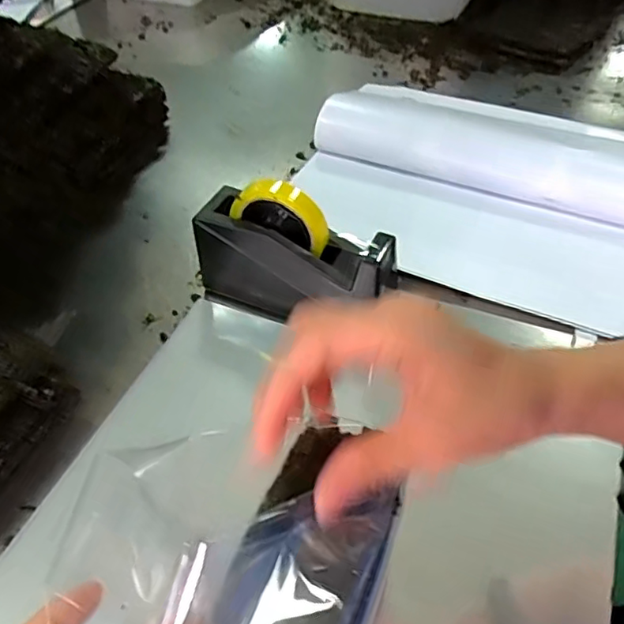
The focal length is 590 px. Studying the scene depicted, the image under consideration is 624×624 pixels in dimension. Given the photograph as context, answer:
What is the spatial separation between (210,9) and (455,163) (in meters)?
0.699

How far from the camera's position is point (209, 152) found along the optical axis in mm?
808

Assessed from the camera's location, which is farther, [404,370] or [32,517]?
[32,517]

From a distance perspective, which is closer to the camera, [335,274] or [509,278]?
[335,274]

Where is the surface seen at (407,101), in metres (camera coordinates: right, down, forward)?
(0.131, -0.289, 0.810)

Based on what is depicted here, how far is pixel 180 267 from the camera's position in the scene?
66.4cm

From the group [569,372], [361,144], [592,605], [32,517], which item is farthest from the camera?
[361,144]

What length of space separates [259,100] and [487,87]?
0.357 m

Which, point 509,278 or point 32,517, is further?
point 509,278

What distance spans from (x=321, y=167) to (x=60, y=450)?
466 mm

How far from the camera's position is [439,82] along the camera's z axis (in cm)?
94.0

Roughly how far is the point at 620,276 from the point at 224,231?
430 millimetres

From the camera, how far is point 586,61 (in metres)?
0.954

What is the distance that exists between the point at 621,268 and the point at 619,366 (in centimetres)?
43.5

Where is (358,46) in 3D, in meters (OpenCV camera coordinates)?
(0.081, -0.466, 1.034)

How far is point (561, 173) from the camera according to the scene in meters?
0.694

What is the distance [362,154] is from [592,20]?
0.565 meters

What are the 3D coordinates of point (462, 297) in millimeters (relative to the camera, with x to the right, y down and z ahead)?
(156, -15, 611)

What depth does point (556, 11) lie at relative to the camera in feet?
3.412

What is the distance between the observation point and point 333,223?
704 mm

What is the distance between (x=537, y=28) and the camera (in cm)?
100.2

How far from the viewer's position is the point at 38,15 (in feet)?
4.088

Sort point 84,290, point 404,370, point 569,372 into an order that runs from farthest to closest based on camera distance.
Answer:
point 84,290, point 569,372, point 404,370
